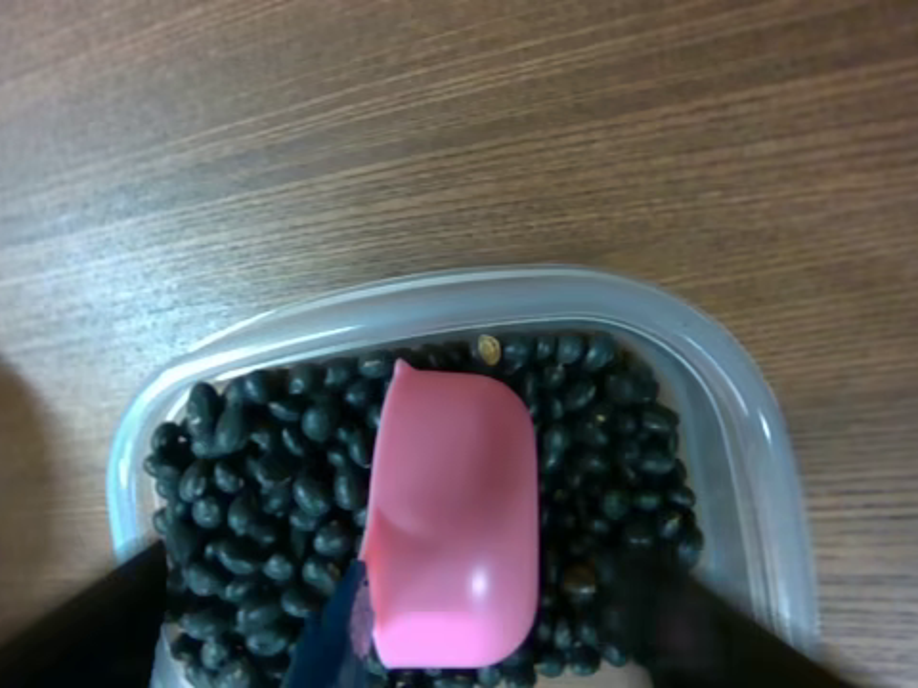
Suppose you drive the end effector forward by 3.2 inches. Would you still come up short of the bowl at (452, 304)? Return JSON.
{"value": false}

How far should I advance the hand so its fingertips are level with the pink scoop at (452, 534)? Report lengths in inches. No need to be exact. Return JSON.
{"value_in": 1}

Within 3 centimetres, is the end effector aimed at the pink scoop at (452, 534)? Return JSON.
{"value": true}

